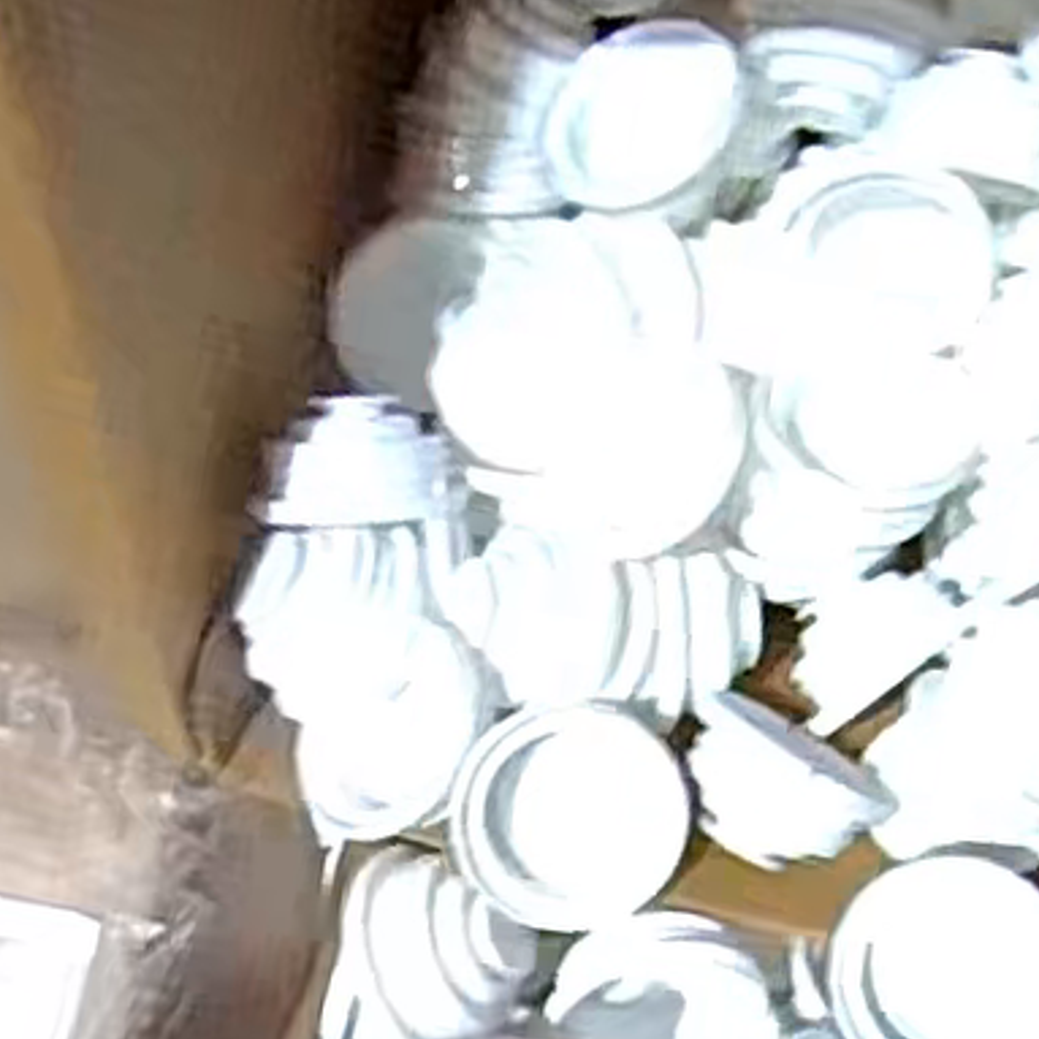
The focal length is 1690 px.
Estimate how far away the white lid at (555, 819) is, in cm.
62.9
